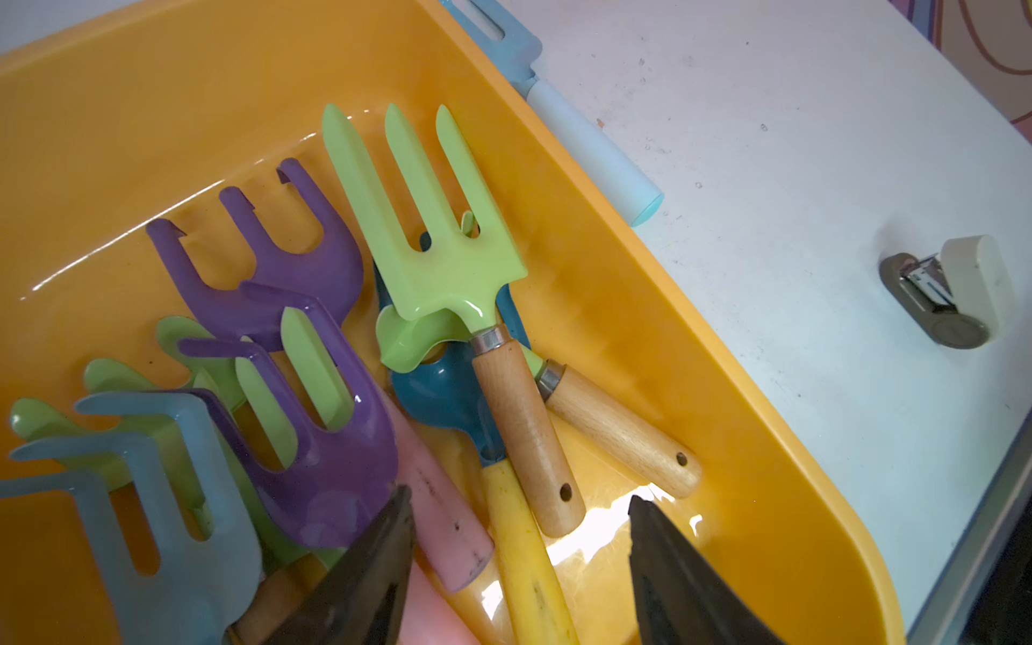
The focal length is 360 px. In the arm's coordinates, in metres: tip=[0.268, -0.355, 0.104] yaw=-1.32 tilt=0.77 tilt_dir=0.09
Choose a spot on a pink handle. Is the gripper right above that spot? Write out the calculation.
Pink handle: pixel (457, 545)
Where the gripper would land: (495, 488)
Gap right in the picture ≈ -0.015 m
Gap up in the picture ≈ -0.019 m
Picture right, in the arm's axes = (cos(yaw), sin(yaw)) = (cos(-1.32), sin(-1.32)) = (0.248, -0.969)
Picture up, in the arm's axes = (-sin(yaw), cos(yaw)) = (0.969, 0.248)
Move = gap right × picture right + gap up × picture up = -0.015 × (0.248, -0.969) + (-0.019) × (0.969, 0.248) = (-0.022, 0.010) m
Goal = tip + move = (0.268, -0.355) + (-0.022, 0.010) = (0.246, -0.345) m
Distance to move = √((-0.022)² + 0.010²) = 0.024 m
Lined up (within 0.02 m)? 0.024 ≥ 0.02, so no
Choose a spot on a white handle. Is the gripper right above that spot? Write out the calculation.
White handle: pixel (632, 193)
Where the gripper would land: (495, 488)
Gap right in the picture ≈ 0.087 m
Gap up in the picture ≈ 0.156 m
Picture right, in the arm's axes = (cos(yaw), sin(yaw)) = (cos(-1.32), sin(-1.32)) = (0.248, -0.969)
Picture up, in the arm's axes = (-sin(yaw), cos(yaw)) = (0.969, 0.248)
Move = gap right × picture right + gap up × picture up = 0.087 × (0.248, -0.969) + 0.156 × (0.969, 0.248) = (0.173, -0.046) m
Goal = tip + move = (0.268, -0.355) + (0.173, -0.046) = (0.441, -0.401) m
Distance to move = √(0.173² + (-0.046)²) = 0.179 m
Lined up (within 0.02 m)? 0.179 ≥ 0.02, so no
